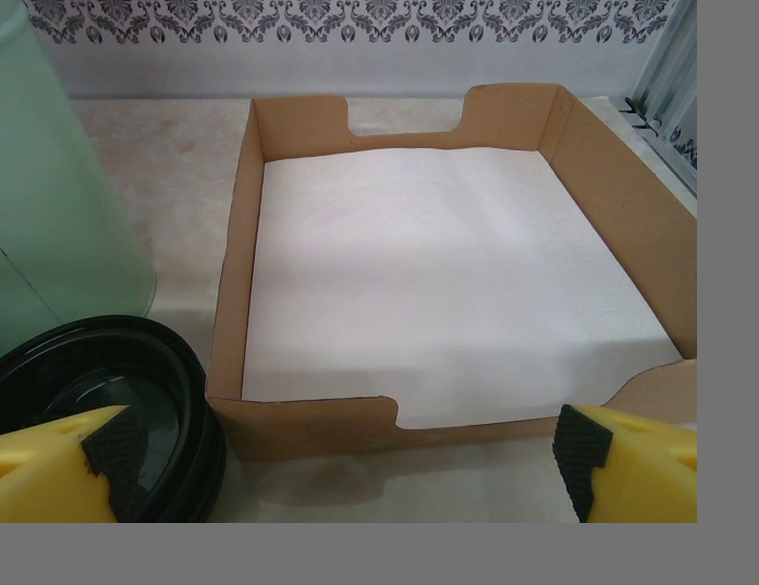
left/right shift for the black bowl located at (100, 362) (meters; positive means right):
-0.096
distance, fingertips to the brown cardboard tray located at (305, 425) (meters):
0.059
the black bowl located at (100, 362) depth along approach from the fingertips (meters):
0.063
